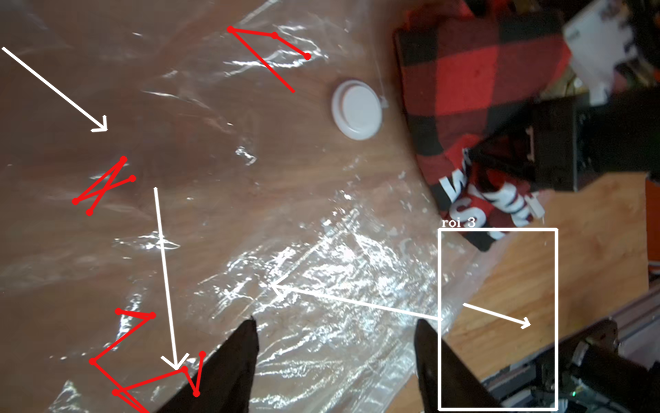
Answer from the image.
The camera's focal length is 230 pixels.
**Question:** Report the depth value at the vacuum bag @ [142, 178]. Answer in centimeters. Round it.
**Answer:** 18 centimeters.

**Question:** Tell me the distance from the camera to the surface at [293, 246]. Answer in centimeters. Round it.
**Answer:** 22 centimeters.

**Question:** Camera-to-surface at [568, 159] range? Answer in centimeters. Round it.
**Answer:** 17 centimeters.

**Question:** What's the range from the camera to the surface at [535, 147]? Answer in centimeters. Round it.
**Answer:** 19 centimeters.

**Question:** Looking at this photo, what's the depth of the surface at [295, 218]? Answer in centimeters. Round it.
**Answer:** 22 centimeters.

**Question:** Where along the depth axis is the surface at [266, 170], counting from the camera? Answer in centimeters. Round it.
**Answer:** 21 centimeters.

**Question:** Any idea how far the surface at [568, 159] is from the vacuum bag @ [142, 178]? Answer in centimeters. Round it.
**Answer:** 32 centimeters.

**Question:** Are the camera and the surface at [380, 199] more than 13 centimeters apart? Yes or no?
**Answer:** Yes.

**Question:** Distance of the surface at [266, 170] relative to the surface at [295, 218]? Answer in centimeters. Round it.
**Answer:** 5 centimeters.

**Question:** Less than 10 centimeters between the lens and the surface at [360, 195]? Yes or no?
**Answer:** No.

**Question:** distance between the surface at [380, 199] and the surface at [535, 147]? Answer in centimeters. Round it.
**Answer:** 13 centimeters.

